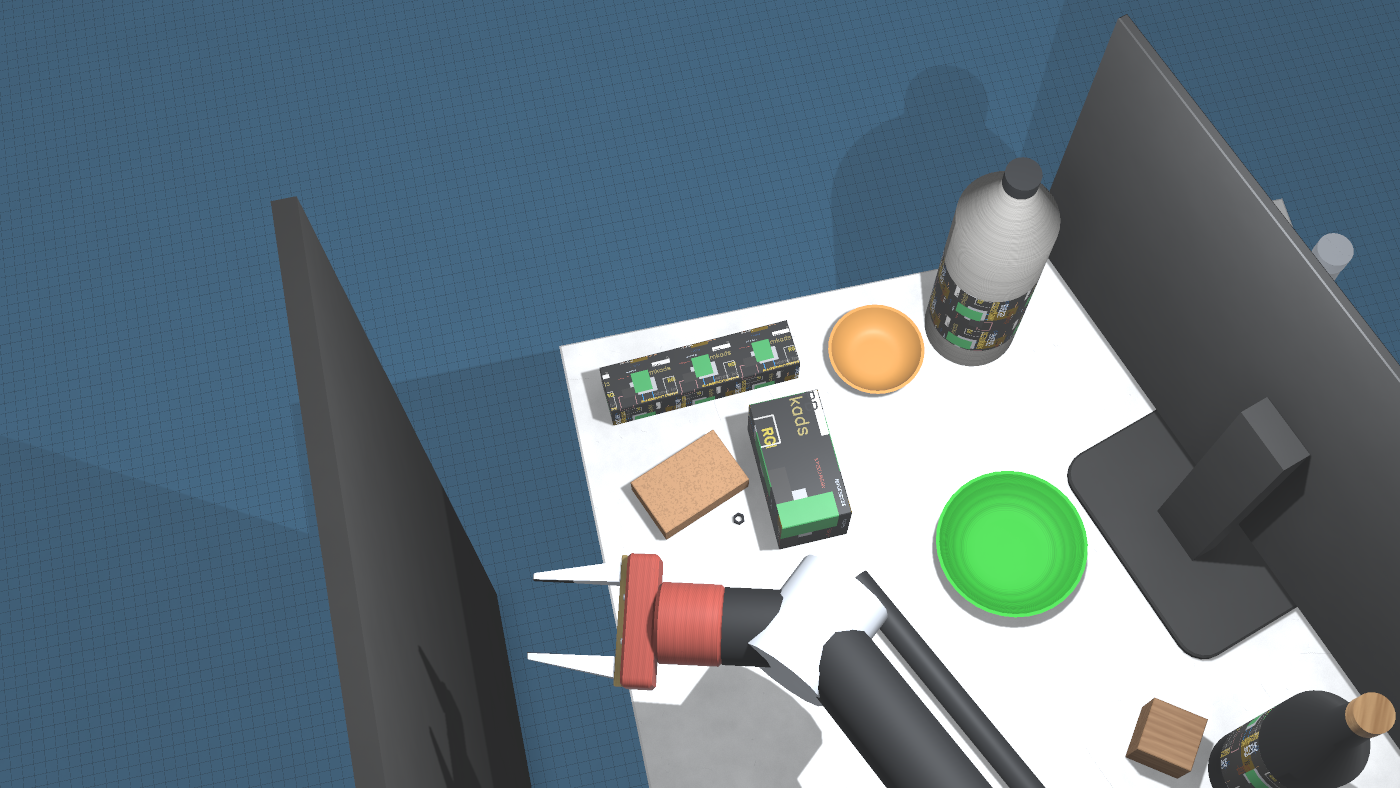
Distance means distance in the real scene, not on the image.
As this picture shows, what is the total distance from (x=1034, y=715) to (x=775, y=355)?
15.87 inches

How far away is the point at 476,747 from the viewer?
177.4cm

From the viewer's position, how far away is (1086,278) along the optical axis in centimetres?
153.7

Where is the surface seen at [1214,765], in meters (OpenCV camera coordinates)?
(0.448, 0.324, 1.491)

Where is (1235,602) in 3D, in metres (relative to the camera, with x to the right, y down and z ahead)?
(0.486, 0.189, 1.552)

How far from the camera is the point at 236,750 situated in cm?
241.6

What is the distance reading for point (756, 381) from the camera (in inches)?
63.75

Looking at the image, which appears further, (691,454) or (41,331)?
(41,331)

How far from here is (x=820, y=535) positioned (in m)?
1.570

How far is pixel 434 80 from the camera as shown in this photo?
279.0cm

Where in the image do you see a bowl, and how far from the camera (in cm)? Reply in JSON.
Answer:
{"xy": [876, 349], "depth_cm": 164.8}

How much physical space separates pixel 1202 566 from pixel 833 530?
0.339 m

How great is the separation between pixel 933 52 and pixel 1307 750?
1.714m

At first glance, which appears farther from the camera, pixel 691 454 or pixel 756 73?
pixel 756 73

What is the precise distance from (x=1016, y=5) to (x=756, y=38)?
43.5 cm

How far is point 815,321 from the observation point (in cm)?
166.3

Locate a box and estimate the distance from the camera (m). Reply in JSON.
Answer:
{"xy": [798, 469], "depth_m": 1.536}

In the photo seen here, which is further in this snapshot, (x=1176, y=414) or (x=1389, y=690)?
(x=1176, y=414)

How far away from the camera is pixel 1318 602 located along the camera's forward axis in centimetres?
143.4
